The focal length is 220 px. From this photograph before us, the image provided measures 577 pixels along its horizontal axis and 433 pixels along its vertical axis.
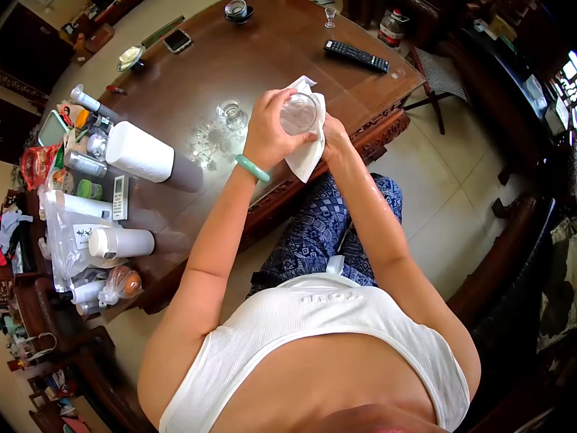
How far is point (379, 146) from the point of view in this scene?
0.69m

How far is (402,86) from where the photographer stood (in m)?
0.44

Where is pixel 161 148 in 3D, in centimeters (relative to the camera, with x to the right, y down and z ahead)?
(-29.0, -15.7, 43.2)

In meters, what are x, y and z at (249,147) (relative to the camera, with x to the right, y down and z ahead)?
(-0.062, -0.110, 0.339)

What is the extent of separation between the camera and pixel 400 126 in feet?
2.22

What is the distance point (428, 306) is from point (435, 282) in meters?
1.31

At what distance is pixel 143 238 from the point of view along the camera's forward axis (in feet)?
1.40

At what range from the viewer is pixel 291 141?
0.34m

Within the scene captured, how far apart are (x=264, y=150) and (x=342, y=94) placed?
10.71 inches

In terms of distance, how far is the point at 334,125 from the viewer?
0.35 meters

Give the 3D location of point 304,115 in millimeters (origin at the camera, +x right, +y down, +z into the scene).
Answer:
(32, -190, 389)

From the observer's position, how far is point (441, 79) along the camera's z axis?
718 mm

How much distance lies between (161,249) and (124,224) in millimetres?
146

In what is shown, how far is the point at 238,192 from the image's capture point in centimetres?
34.0

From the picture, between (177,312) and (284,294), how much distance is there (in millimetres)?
147

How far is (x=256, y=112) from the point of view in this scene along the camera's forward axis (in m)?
0.33
